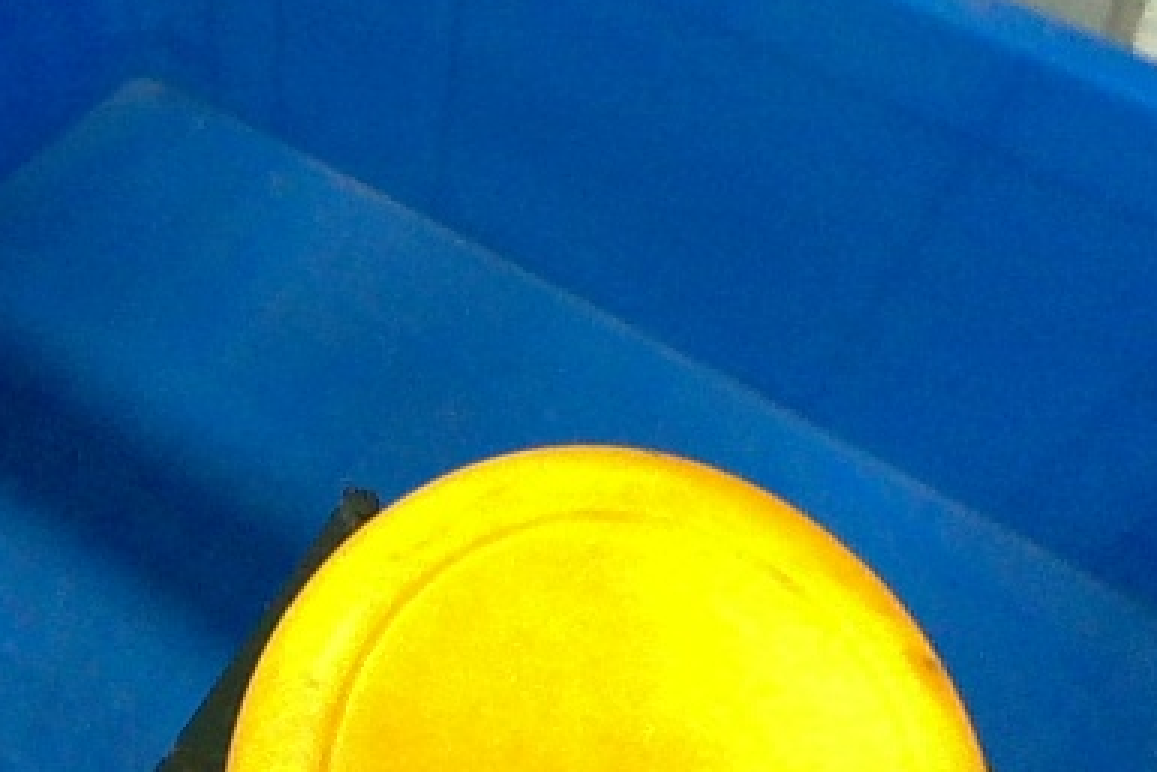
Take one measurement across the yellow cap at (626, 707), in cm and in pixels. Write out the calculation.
Real span ≈ 3.8 cm
Edge pixels: (244, 707), (963, 707)
Span in the image = 963 - 244 = 719 px
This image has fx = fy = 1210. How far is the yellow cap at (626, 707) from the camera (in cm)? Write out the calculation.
Depth = focal length * real span / span in the image = 1210 * 3.8 / 719 = 6.4 cm
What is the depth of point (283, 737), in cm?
6.3
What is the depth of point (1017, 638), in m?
0.345
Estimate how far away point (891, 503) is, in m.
0.367
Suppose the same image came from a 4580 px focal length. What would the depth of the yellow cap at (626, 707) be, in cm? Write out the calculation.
Depth = focal length * real span / span in the image = 4580 * 3.8 / 719 = 24.2 cm
